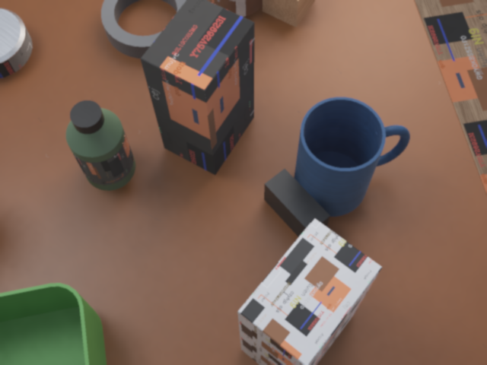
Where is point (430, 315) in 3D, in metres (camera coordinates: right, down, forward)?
(0.185, 0.132, 0.639)

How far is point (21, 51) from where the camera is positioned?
2.464 feet

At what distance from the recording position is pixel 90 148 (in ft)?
2.047

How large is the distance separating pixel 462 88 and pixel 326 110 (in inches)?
53.65

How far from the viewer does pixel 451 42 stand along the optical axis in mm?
1930

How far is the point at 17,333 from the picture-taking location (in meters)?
0.635

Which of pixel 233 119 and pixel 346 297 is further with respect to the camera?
pixel 233 119

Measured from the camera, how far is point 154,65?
565mm

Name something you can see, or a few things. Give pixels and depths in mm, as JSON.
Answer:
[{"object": "box", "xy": [202, 82], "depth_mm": 556}]

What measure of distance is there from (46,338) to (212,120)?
26.9 centimetres

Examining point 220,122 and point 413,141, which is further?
point 413,141

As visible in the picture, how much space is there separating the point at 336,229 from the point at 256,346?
179 millimetres

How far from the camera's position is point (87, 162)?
0.640 m

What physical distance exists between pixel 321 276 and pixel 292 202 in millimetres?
161

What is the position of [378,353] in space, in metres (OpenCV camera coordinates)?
(0.131, 0.165, 0.625)

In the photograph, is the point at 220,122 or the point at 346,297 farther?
the point at 220,122

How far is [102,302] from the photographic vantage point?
0.650 meters

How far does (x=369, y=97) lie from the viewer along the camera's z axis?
74.6cm
